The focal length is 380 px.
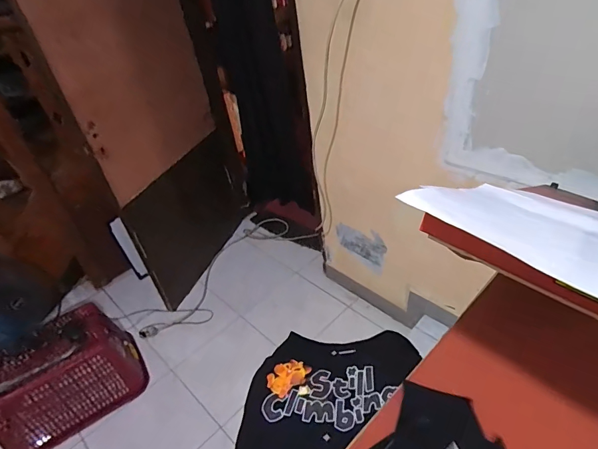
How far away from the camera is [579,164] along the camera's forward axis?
0.812m

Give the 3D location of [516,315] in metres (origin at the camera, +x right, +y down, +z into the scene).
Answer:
(0.479, 0.200, 0.794)

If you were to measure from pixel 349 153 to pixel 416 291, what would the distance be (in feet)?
2.174

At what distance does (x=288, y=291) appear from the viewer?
2.001 meters

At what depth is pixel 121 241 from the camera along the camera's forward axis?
200.0 cm

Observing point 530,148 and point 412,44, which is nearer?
point 530,148

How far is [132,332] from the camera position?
1888mm

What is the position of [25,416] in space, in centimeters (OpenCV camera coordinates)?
(-96.2, 68.0, 145.4)

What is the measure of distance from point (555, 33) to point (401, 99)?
2.063ft

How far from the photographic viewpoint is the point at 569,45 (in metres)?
0.723

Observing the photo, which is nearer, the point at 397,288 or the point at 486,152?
the point at 486,152

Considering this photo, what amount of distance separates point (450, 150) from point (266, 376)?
31.86 inches

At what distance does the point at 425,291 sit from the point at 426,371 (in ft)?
3.360

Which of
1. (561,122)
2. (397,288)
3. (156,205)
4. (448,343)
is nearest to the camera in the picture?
(448,343)

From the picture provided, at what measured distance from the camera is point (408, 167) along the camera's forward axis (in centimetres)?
149.9

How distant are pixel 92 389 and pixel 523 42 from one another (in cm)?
182.7

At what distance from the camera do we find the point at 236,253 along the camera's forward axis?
2272mm

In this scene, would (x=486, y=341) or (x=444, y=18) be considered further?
(x=444, y=18)

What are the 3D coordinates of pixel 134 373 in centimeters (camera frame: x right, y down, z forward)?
(-67.1, 61.6, 164.9)

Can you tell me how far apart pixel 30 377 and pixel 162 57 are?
1282 millimetres

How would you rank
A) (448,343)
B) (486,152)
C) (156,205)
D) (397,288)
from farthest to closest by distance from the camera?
(156,205)
(397,288)
(486,152)
(448,343)

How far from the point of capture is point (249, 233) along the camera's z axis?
2359 millimetres

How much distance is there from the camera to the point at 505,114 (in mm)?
882
